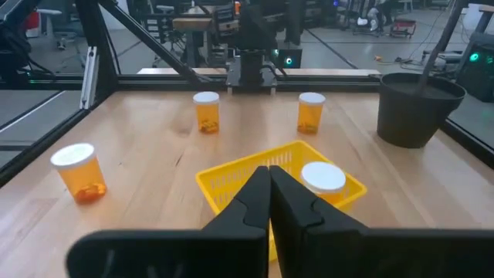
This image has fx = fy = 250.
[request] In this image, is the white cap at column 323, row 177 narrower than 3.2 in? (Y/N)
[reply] Y
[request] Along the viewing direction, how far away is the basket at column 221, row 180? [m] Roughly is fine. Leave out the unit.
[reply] 0.30
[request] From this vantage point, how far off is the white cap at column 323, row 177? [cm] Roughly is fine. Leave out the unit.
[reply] 26
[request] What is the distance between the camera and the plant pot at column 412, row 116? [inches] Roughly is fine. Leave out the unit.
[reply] 15
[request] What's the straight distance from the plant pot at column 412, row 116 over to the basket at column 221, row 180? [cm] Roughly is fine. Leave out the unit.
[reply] 32
